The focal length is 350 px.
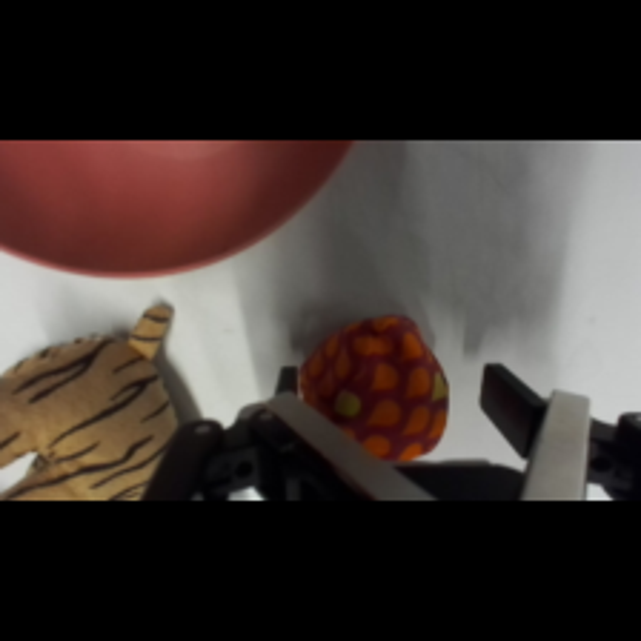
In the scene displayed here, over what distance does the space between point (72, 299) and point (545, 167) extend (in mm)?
227

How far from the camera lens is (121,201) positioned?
132mm

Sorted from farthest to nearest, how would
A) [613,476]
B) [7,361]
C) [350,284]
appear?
[7,361]
[350,284]
[613,476]

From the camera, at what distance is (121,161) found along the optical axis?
14.3cm

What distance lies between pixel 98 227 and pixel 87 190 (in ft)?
0.075

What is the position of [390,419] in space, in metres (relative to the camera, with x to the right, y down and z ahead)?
(0.026, 0.035, 0.130)

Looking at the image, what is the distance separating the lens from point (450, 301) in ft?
0.542

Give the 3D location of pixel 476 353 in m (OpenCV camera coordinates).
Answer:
(0.077, 0.014, 0.173)

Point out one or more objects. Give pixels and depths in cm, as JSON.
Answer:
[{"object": "ball", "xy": [376, 387], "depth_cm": 12.9}, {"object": "striped toy", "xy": [78, 407], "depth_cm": 13.6}, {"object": "bowl", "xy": [158, 201], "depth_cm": 13.4}]

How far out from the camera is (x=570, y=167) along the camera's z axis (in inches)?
5.73

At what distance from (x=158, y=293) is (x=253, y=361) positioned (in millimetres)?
57

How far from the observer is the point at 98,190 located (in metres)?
0.133

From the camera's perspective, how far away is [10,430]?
124 mm

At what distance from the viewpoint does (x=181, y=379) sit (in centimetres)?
18.4

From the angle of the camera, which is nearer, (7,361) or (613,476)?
(613,476)

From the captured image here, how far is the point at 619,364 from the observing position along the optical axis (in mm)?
171

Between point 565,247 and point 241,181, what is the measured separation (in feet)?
0.471

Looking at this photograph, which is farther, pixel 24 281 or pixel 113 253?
pixel 24 281
